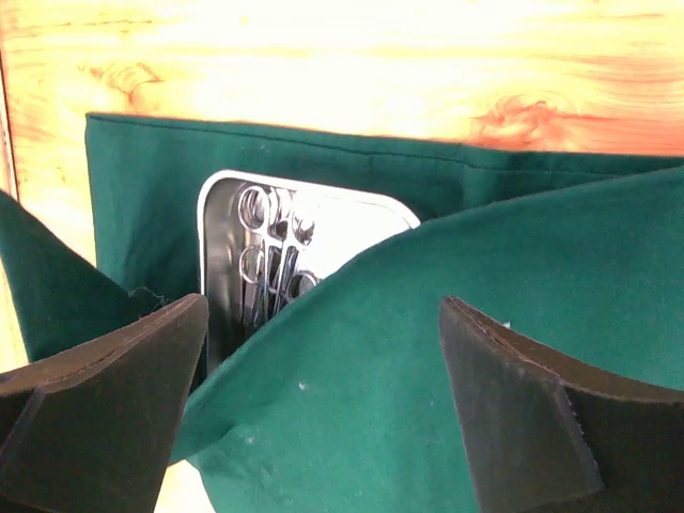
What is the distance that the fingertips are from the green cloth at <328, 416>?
roughly 14.4 cm

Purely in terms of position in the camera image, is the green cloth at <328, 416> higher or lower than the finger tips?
lower

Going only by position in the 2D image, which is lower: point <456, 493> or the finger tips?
point <456, 493>

